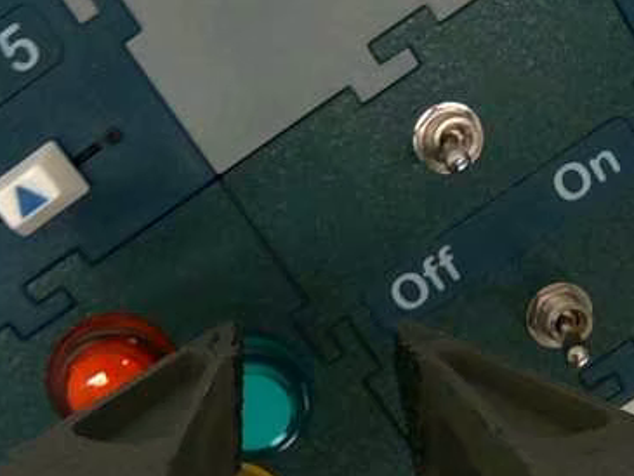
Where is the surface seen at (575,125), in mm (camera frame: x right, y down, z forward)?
(60, -26, 180)

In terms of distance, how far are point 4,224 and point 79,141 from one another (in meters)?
0.026

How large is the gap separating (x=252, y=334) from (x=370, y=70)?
0.223 feet

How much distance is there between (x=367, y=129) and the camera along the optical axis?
17.4 centimetres

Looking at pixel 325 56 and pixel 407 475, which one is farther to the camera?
pixel 407 475

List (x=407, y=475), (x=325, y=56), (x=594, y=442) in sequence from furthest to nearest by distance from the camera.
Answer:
(x=407, y=475), (x=325, y=56), (x=594, y=442)

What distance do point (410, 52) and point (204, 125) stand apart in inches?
1.96

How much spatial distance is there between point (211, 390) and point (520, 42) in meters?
0.114

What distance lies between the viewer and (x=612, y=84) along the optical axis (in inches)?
7.03

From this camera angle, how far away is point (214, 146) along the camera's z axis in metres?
0.171

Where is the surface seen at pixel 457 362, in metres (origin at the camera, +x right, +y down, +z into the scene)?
(0.021, 0.019, 0.114)

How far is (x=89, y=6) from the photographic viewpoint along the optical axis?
0.529ft

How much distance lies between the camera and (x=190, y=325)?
180 millimetres

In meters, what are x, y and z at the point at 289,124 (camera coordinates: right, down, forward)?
(-0.007, -0.026, 0.172)

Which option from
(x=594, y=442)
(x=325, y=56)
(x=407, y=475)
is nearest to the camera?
(x=594, y=442)

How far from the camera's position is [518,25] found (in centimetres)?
17.3

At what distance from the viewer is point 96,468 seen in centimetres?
8.1

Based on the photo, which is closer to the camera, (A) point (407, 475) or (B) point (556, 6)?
(B) point (556, 6)

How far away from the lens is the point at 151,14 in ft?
0.536

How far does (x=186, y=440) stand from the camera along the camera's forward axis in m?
0.089

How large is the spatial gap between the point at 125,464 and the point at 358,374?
0.110 meters

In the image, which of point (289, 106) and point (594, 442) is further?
point (289, 106)

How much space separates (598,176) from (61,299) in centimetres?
13.1
